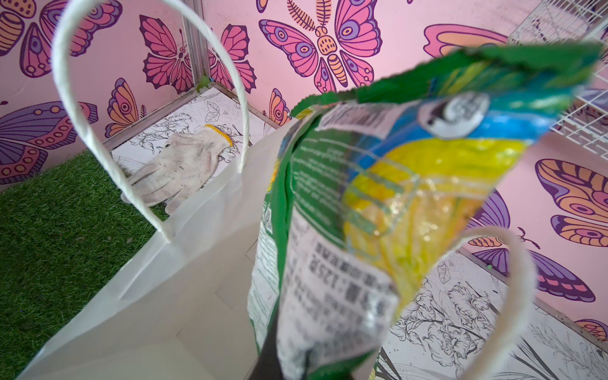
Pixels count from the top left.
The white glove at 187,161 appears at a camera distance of 16.9 inches.
